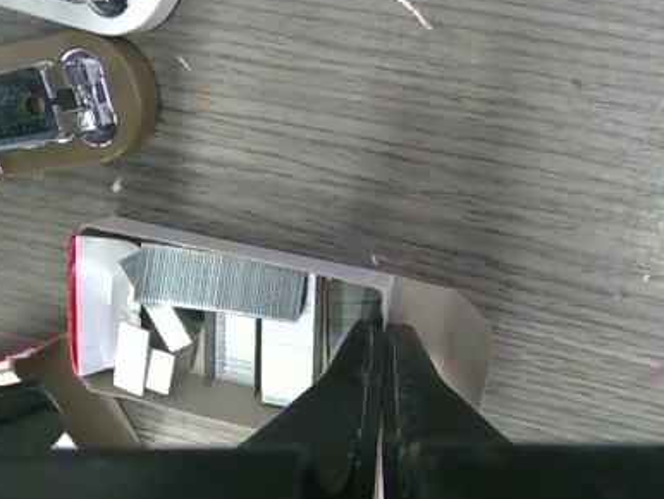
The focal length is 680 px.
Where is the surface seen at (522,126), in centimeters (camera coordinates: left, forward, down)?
(-3.7, 13.0, -2.4)

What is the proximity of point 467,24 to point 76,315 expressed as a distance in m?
0.104

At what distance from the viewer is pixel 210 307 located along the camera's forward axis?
0.148m

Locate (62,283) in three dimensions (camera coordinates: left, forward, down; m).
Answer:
(0.065, 0.170, 0.008)

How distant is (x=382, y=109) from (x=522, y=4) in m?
0.033

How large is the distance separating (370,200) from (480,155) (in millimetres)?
25

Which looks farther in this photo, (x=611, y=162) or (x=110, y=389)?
(x=110, y=389)

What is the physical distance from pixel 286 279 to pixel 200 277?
0.72 inches

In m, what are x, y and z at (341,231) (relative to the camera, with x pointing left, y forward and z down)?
(-0.002, 0.147, -0.004)

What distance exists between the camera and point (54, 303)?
6.82 inches

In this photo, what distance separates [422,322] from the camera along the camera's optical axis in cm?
14.8

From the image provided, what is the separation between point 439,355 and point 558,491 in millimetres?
119

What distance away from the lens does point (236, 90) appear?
0.470ft

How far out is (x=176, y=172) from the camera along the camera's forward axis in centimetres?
15.3

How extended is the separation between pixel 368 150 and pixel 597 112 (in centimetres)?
4.6

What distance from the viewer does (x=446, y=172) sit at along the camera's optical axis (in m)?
0.137

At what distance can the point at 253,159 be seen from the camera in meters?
0.147

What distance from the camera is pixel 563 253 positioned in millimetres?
136

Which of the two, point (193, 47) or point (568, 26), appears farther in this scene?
point (193, 47)

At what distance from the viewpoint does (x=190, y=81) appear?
14.5 centimetres

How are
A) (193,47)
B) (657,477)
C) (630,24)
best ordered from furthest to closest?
(193,47)
(630,24)
(657,477)

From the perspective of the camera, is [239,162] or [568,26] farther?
[239,162]

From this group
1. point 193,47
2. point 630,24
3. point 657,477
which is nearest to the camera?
point 657,477
